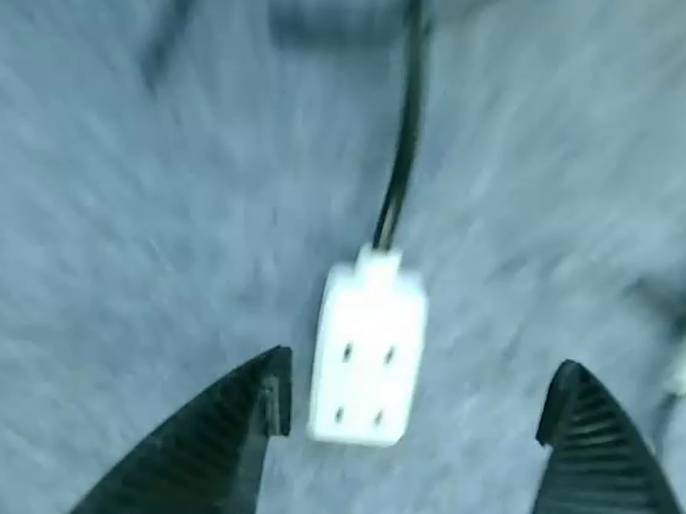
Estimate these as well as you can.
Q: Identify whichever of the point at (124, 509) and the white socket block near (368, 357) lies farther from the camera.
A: white socket block near (368, 357)
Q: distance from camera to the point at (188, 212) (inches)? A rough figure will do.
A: 7
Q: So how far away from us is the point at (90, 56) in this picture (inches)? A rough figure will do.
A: 6
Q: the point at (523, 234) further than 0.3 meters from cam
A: No.
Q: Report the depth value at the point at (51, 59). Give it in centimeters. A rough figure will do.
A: 15
